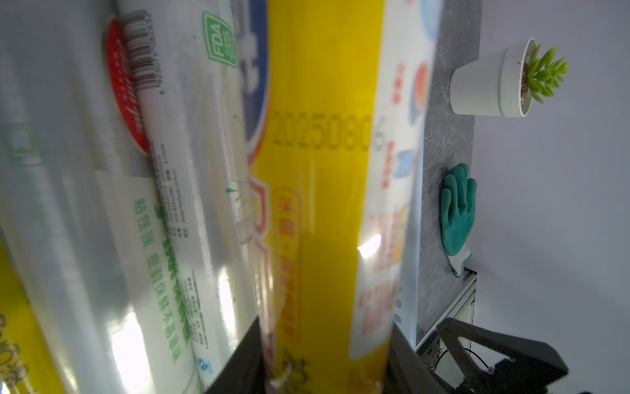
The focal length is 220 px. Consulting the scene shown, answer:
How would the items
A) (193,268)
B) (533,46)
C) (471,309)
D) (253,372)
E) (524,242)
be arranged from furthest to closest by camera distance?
(471,309) → (524,242) → (533,46) → (193,268) → (253,372)

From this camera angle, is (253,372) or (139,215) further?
(139,215)

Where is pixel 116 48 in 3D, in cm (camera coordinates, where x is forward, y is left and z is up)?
(8.7, 7.9, 5.4)

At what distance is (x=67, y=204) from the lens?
0.084 m

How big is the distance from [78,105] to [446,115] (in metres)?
0.409

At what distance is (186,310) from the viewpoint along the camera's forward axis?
4.59 inches

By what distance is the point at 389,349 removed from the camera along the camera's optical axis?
0.199ft

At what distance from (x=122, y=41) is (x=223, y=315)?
5.00 inches

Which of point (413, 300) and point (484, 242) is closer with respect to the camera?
point (413, 300)

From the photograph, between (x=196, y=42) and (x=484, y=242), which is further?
(x=484, y=242)

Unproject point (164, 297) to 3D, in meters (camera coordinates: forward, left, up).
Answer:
(0.108, 0.074, -0.047)

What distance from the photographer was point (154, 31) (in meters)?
0.089

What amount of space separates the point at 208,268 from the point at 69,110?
0.265 feet

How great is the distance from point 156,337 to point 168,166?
77 mm

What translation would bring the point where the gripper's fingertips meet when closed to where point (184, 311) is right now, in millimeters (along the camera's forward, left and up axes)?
(21, 70, -8)

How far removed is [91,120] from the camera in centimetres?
8.2

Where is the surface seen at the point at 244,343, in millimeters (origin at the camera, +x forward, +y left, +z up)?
(73, 24, -46)

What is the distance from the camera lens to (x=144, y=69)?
91mm

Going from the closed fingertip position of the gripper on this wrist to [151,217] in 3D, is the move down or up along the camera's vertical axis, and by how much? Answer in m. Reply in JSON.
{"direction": "up", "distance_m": 0.040}

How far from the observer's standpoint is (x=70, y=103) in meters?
0.078

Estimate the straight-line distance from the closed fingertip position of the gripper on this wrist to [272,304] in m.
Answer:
0.048

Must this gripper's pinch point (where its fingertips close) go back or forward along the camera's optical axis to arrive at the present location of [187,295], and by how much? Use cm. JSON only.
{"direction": "forward", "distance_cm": 1.9}

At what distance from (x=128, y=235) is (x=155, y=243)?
1.2 cm

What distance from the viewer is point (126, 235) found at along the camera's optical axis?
0.304 feet

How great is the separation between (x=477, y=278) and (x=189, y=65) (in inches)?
28.10

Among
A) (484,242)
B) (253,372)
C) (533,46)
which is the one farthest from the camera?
(484,242)

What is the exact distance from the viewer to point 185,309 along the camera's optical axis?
11.6cm
